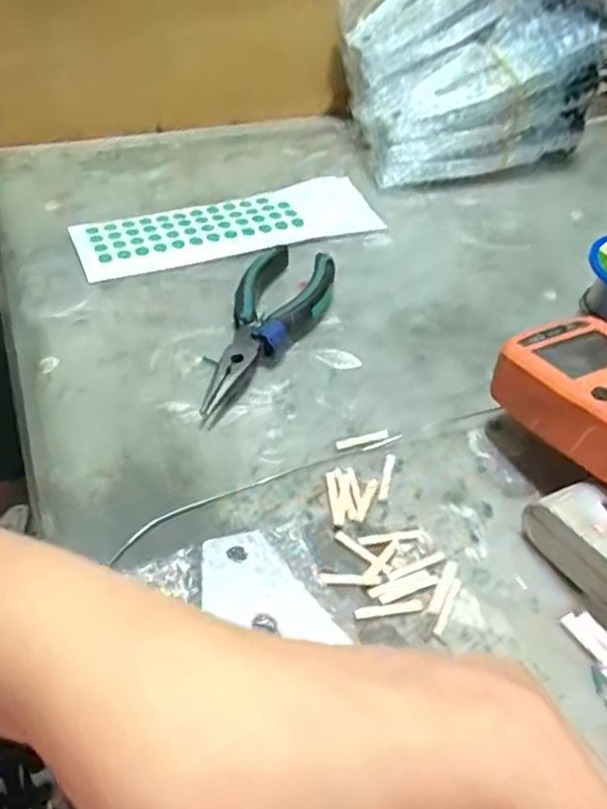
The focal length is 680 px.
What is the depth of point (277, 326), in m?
0.40
